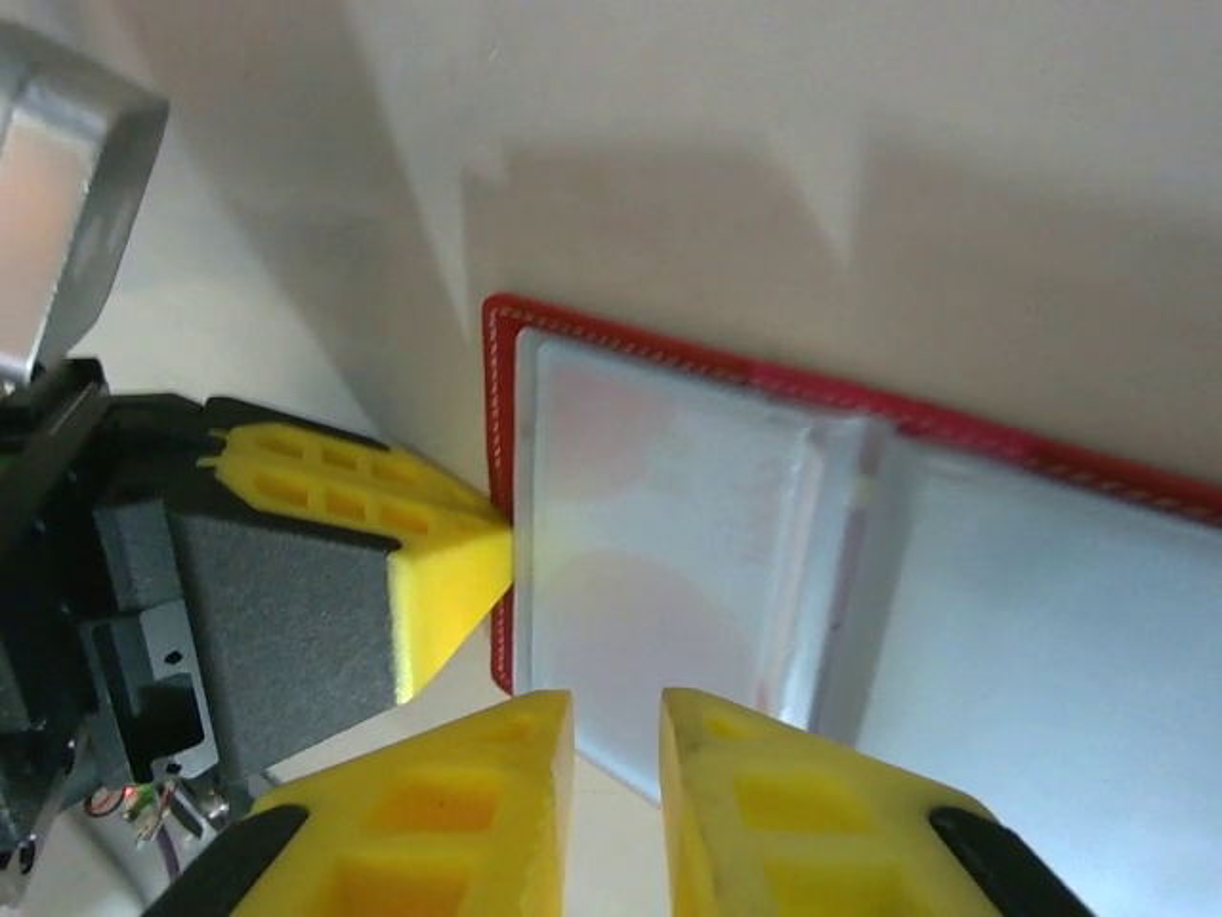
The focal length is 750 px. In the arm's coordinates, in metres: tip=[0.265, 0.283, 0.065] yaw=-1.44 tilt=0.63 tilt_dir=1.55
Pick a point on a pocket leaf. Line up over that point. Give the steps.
Pocket leaf: at (650, 554)
Going straight down, the gripper lands at: (758, 592)
Offset right in the image: about -0.021 m
Offset up in the image: about 0.001 m
Image right, in the arm's axes = (cos(yaw), sin(yaw)) = (cos(-1.44), sin(-1.44)) = (0.130, -0.991)
Image up, in the arm's axes = (-sin(yaw), cos(yaw)) = (0.991, 0.130)
Move = offset right * image right + offset up * image up = -0.021 * (0.130, -0.991) + 0.001 * (0.991, 0.130) = (-0.002, 0.021) m
Target = tip + move = (0.265, 0.283) + (-0.002, 0.021) = (0.263, 0.304) m
Length of the move = sqrt((-0.002)^2 + 0.021^2) = 0.021 m
Already lined up (within 0.02 m)? 0.021 >= 0.02, so no
